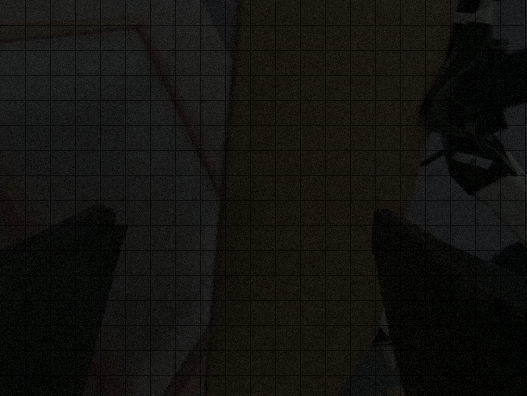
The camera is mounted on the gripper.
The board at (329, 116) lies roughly 8.5cm from the fingertips.
